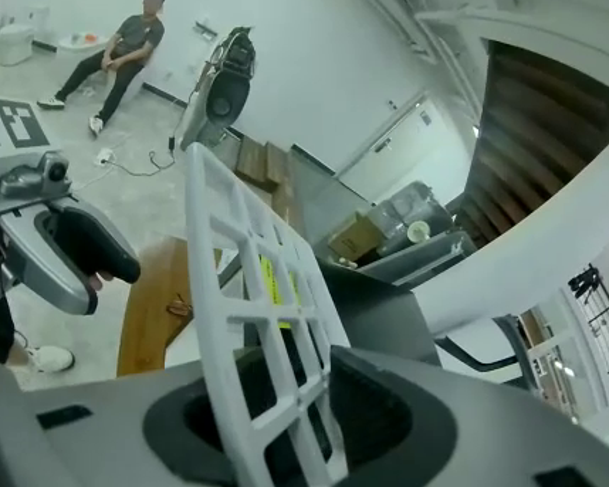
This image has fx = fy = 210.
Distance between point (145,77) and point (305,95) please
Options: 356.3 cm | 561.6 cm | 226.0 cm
226.0 cm
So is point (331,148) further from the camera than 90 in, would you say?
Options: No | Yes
Yes
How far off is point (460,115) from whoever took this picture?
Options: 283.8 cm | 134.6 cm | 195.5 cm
283.8 cm
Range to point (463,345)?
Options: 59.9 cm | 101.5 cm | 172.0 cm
101.5 cm
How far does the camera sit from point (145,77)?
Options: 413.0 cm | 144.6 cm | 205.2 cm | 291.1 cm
205.2 cm
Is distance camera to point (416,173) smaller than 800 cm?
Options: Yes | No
Yes
